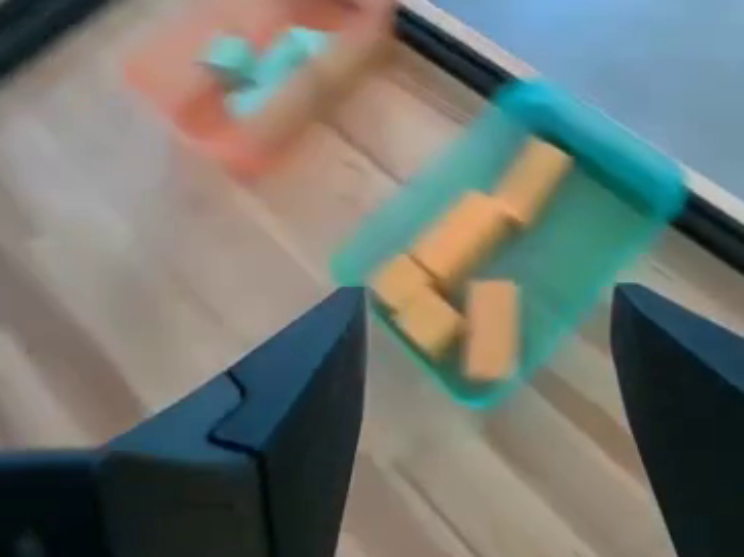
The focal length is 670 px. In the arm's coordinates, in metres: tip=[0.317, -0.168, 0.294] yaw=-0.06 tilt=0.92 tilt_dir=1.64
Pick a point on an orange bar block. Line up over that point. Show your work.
Orange bar block: at (472, 228)
Where the gripper would land: (544, 515)
Gap right in the picture ≈ -0.030 m
Gap up in the picture ≈ 0.166 m
Picture right, in the arm's axes = (cos(yaw), sin(yaw)) = (cos(-0.06), sin(-0.06)) = (0.998, -0.060)
Picture up, in the arm's axes = (-sin(yaw), cos(yaw)) = (0.060, 0.998)
Move = gap right * picture right + gap up * picture up = -0.030 * (0.998, -0.060) + 0.166 * (0.060, 0.998) = (-0.020, 0.167) m
Target = tip + move = (0.317, -0.168) + (-0.020, 0.167) = (0.297, -0.001) m
Distance to move = sqrt((-0.020)^2 + 0.167^2) = 0.168 m
Lined up before the move (within 0.02 m)? 0.168 >= 0.02, so no
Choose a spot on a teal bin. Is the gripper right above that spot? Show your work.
Teal bin: at (617, 199)
Where the gripper would land: (544, 515)
Gap right in the picture ≈ 0.067 m
Gap up in the picture ≈ 0.192 m
Picture right, in the arm's axes = (cos(yaw), sin(yaw)) = (cos(-0.06), sin(-0.06)) = (0.998, -0.060)
Picture up, in the arm's axes = (-sin(yaw), cos(yaw)) = (0.060, 0.998)
Move = gap right * picture right + gap up * picture up = 0.067 * (0.998, -0.060) + 0.192 * (0.060, 0.998) = (0.078, 0.188) m
Target = tip + move = (0.317, -0.168) + (0.078, 0.188) = (0.395, 0.020) m
Distance to move = sqrt(0.078^2 + 0.188^2) = 0.204 m
Lined up (within 0.02 m)? 0.204 >= 0.02, so no
